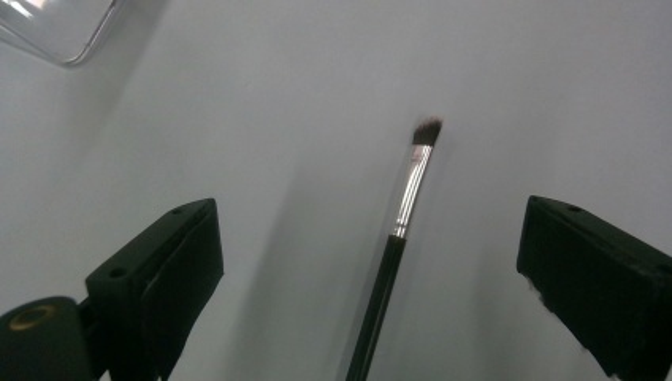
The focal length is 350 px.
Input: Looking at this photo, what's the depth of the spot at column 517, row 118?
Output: 0.156 metres
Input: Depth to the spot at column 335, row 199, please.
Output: 0.147 metres
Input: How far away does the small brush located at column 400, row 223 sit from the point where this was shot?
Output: 0.146 metres
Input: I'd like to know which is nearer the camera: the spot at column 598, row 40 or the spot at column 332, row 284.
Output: the spot at column 332, row 284
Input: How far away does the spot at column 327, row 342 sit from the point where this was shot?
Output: 0.138 metres
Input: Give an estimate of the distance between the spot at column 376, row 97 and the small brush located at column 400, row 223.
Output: 0.057 metres
